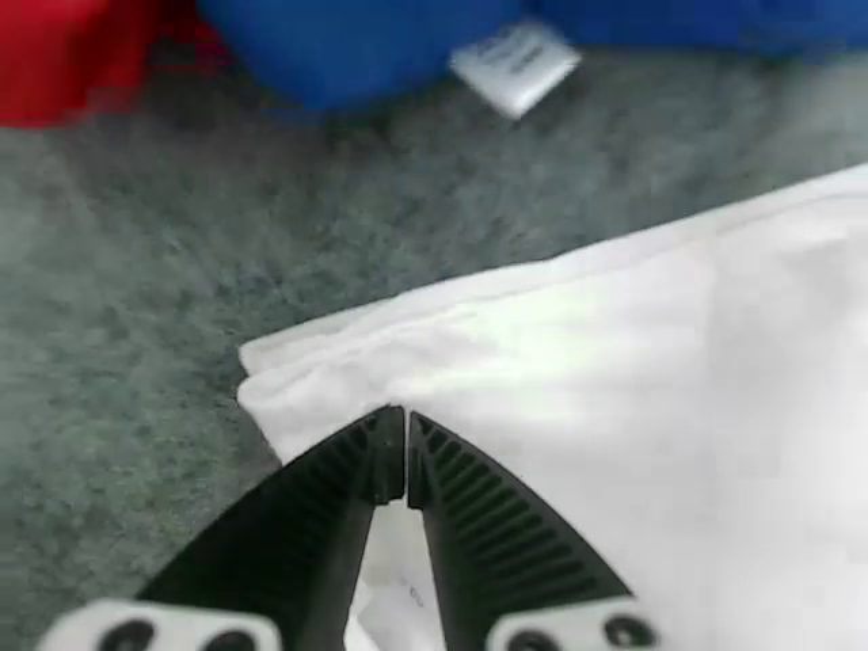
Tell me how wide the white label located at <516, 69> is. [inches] That'd be about 0.7 in.
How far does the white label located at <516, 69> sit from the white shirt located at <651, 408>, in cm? approx 8.2 cm
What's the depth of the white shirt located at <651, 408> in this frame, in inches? It's about 5.6 in away.
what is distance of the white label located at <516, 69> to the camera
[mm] It's 102 mm away.
